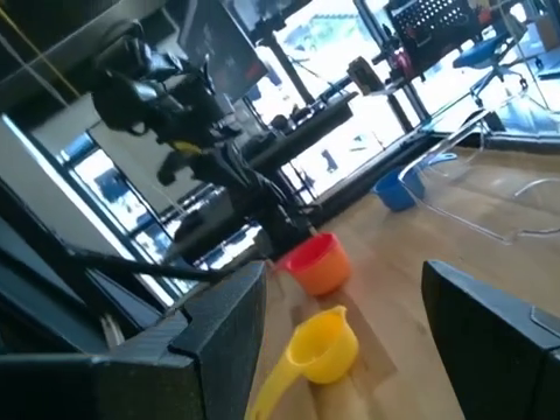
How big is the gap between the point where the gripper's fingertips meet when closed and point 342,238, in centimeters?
56.2

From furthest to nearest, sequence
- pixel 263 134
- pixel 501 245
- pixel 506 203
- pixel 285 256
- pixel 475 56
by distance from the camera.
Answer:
pixel 475 56 > pixel 263 134 > pixel 285 256 > pixel 506 203 > pixel 501 245

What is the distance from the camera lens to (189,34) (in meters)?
1.252

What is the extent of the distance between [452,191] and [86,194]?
3805 mm

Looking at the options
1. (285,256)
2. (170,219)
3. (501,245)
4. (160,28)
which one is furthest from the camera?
(170,219)

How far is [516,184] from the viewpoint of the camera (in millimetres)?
457

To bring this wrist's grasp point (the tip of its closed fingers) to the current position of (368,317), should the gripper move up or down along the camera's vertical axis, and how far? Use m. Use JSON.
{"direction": "down", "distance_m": 0.105}

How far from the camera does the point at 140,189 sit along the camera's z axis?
373.8 centimetres

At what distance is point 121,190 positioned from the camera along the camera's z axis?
12.349 feet

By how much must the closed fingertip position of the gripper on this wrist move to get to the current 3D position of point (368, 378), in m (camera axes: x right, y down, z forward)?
(0.063, 0.140, 0.241)

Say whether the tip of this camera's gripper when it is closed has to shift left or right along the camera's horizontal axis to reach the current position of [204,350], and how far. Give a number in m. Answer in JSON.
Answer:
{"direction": "left", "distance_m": 0.032}

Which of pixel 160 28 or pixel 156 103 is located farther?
pixel 160 28

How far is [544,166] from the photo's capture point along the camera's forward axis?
1.475 ft

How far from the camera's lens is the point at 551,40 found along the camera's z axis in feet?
10.116

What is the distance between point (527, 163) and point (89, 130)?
3775 millimetres

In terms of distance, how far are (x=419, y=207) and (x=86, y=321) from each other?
2987 mm

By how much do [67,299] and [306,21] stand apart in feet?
9.398

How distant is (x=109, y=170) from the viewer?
12.154 ft

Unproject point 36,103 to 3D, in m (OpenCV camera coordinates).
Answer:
(-2.108, -0.929, 3.474)

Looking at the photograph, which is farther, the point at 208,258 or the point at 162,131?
the point at 208,258

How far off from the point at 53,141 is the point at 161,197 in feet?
3.418

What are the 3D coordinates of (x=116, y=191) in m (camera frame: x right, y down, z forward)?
(-1.555, -0.172, 3.763)

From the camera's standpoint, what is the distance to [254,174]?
73.2 cm

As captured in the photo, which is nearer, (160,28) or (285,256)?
(285,256)

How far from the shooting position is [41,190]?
3.554 meters

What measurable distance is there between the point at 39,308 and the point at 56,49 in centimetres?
215.4

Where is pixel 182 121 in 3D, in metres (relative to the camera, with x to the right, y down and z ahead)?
(-0.136, -0.124, 0.549)
